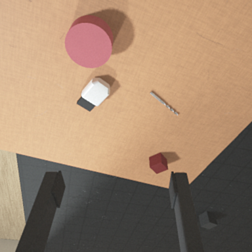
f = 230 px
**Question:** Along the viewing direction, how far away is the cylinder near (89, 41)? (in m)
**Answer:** About 0.245 metres.

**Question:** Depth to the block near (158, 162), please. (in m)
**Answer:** Somewhere near 0.383 metres.

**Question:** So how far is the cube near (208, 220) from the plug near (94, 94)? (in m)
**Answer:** ~0.402 metres

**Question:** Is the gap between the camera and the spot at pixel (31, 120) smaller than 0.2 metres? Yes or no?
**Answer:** no

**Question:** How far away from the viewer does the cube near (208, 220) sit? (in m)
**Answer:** The camera is 0.518 metres from the cube near (208, 220).

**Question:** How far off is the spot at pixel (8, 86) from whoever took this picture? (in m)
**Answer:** Maybe 0.315 metres.

